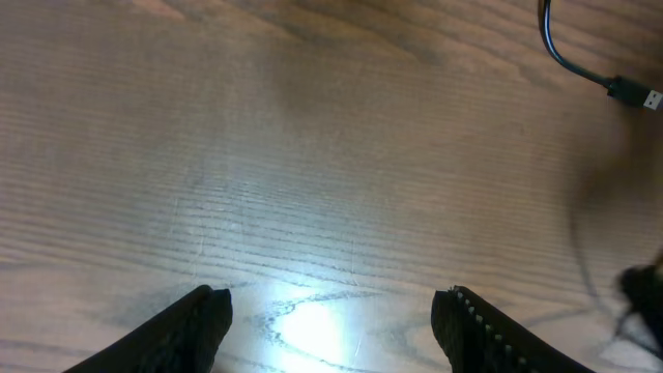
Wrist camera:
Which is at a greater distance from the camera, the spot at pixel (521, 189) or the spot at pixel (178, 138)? the spot at pixel (521, 189)
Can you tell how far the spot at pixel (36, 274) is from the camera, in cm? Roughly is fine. 24 centimetres
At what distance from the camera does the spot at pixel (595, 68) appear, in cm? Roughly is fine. 26 centimetres
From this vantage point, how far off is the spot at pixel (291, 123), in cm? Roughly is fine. 24 centimetres
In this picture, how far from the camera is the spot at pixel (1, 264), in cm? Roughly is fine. 24 centimetres
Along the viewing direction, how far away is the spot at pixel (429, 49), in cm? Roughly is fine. 24 centimetres
